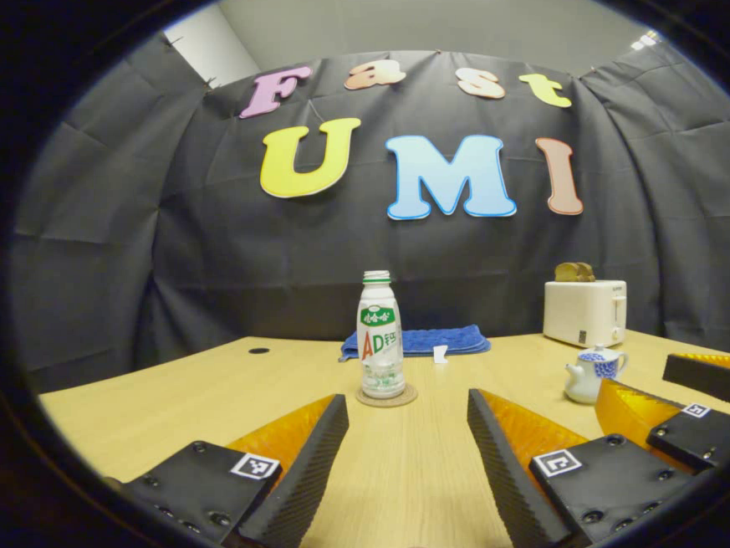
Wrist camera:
- Next, the distance between the spot at pixel (472, 362) and the table located at (401, 468). Report lengths in centimetres. Leave out the unit. It may not be in the frame, in which case answer 'none'.
= 34.7
- Report the depth value at the spot at pixel (593, 354). Report lengths in centimetres. Leave out the unit.
= 23.9
- Point to a round coaster, then give the depth in centimetres. It may not be in the frame, in which case answer 'none'.
= (406, 398), 35.0 centimetres
